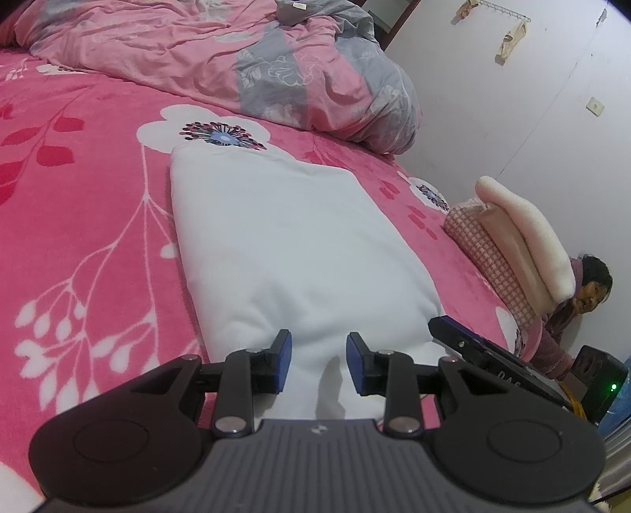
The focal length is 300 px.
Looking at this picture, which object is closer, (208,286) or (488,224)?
(208,286)

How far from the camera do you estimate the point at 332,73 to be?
0.543m

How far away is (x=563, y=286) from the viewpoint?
37.5cm

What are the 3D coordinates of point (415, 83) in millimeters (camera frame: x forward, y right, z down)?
(1509, 615, -1180)

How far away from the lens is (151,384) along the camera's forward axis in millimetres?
74

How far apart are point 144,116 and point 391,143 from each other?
24.36 inches

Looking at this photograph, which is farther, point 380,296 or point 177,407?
point 380,296

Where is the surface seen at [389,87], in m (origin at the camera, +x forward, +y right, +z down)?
(0.617, 0.181, -0.457)

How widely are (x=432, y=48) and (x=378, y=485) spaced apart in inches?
82.41

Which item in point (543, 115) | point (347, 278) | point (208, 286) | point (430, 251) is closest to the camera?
point (208, 286)

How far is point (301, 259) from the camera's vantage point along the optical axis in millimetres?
201

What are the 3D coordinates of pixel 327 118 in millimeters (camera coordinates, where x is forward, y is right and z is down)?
(581, 23, -331)

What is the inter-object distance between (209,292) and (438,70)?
6.246 feet

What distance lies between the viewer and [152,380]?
0.076 metres

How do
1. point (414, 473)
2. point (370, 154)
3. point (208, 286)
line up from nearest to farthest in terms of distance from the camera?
point (414, 473) < point (208, 286) < point (370, 154)

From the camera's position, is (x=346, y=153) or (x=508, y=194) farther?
(x=346, y=153)

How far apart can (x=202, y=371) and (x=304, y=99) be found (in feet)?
1.882

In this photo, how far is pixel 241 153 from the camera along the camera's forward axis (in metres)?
0.284

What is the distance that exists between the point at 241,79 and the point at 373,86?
324mm

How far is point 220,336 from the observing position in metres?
0.137

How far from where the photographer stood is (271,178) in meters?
0.272

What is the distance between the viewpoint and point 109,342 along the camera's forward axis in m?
0.121

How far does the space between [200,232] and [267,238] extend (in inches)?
1.79
